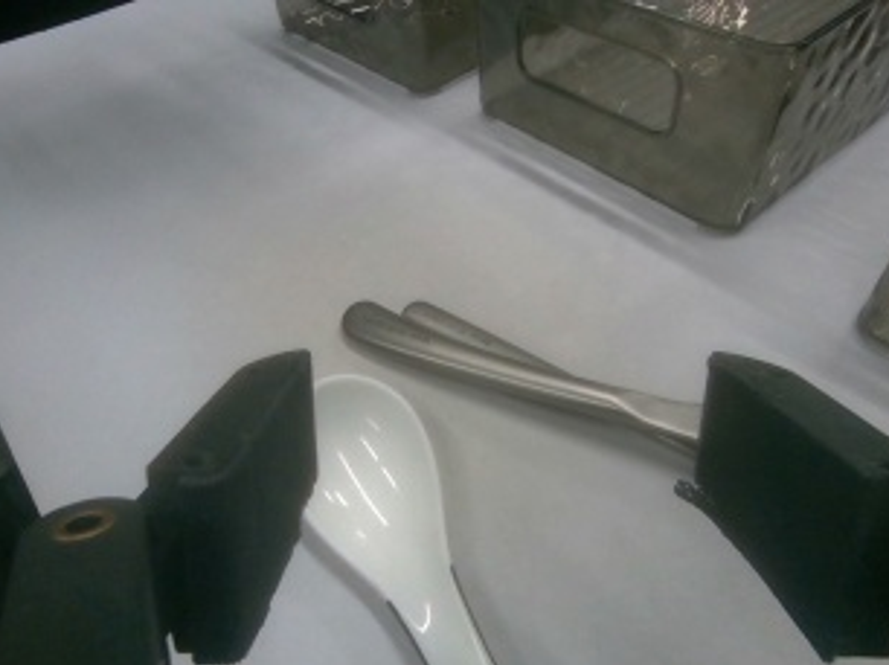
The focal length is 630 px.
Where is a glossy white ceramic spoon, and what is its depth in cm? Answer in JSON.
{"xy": [379, 480], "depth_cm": 19.3}
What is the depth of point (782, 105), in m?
0.213
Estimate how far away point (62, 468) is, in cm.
20.9
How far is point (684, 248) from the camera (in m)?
0.253
